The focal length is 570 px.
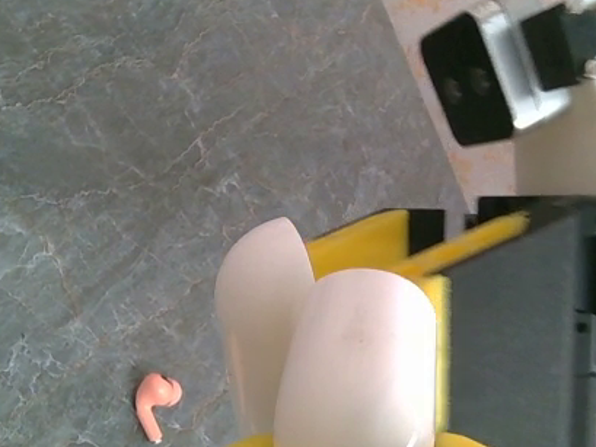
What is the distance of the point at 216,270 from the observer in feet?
1.126

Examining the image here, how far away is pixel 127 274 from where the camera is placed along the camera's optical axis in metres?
0.299

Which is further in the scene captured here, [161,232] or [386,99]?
[386,99]

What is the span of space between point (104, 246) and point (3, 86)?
0.287ft

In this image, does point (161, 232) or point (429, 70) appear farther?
point (161, 232)

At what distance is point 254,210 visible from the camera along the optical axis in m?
0.383

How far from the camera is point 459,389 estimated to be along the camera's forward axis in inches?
4.70

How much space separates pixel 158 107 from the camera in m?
0.353

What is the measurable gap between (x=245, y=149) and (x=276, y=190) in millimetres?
35

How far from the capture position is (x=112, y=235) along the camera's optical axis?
0.301m

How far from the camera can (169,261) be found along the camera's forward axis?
32.0 cm

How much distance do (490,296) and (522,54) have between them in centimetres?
8.2

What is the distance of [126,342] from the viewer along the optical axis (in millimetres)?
285

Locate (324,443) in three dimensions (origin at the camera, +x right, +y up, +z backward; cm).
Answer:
(0.3, -2.5, -6.5)

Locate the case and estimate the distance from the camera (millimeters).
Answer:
(354,386), 66 millimeters

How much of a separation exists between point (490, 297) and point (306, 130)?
1.159ft

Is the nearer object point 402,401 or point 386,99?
point 402,401

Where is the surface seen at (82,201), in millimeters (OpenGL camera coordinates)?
(-107, 10, -295)
